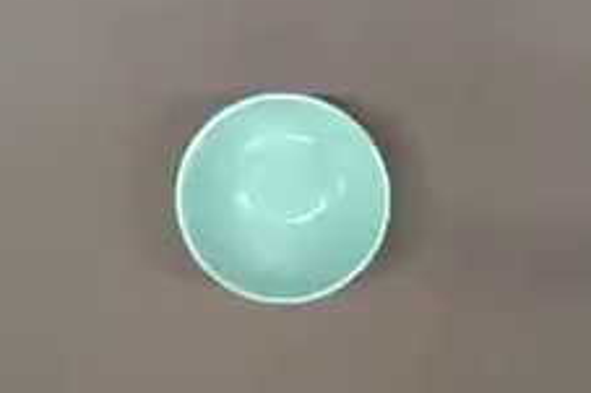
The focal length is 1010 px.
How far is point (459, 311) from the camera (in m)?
0.629
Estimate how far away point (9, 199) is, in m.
0.625
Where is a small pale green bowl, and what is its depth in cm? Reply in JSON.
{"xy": [285, 186], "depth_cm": 60.5}
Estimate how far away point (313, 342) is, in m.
0.634
